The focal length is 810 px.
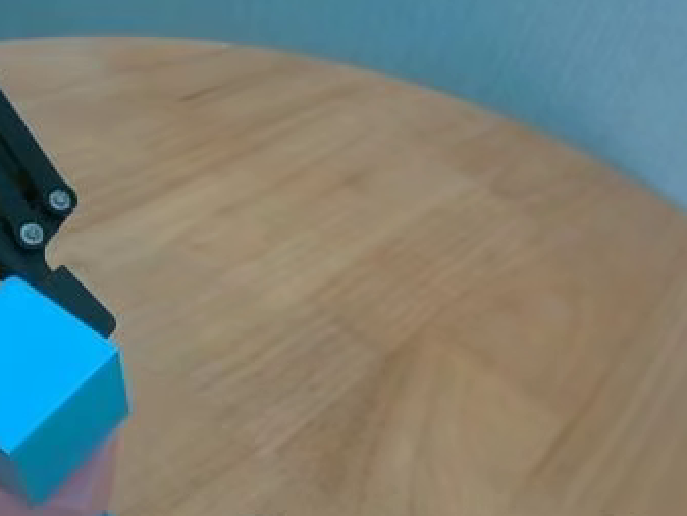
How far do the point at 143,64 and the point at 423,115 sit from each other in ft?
0.567

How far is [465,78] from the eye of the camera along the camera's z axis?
0.635m

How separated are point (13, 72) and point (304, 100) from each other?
0.526 feet

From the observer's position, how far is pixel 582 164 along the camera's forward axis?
531mm

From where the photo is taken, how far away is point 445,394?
32.6cm

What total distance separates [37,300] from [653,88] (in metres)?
0.451

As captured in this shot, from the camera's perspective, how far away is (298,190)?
1.374ft

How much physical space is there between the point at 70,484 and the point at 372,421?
0.469ft

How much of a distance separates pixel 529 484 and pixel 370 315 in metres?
0.102

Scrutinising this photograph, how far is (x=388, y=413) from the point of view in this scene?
31.0 centimetres

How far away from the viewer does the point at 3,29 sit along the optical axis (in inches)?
52.32

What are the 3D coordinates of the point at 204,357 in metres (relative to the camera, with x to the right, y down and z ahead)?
(-0.053, 0.039, 0.310)

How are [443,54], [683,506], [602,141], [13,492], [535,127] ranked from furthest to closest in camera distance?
[443,54] > [535,127] > [602,141] > [683,506] > [13,492]

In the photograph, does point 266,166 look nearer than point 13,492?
No

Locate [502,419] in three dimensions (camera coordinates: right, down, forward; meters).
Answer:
(0.065, 0.066, 0.323)

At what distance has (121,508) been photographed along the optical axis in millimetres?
249

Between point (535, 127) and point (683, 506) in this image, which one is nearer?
point (683, 506)

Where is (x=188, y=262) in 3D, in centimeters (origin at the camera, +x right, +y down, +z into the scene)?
(-6.6, 0.2, 35.1)

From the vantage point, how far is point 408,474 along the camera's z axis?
0.288 meters

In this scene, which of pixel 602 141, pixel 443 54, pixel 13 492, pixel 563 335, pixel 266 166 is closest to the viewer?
pixel 13 492

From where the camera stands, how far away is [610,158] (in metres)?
0.554

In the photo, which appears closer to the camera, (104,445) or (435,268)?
(104,445)
